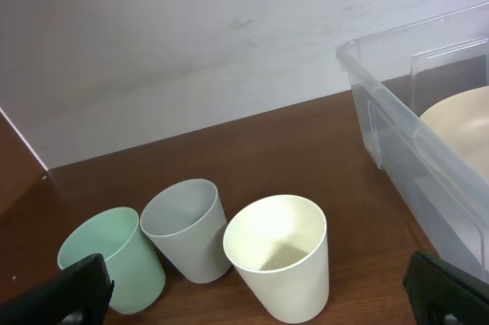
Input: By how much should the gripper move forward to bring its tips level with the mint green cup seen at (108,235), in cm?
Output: 18.2
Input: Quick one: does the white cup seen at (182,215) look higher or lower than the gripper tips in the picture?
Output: higher
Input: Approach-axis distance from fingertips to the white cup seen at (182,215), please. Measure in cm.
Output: 19.7
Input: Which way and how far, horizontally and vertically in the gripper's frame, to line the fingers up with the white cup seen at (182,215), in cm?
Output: left: 8.3, then down: 12.4
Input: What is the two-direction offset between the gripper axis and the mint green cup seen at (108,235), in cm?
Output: left: 15.8, then down: 14.0
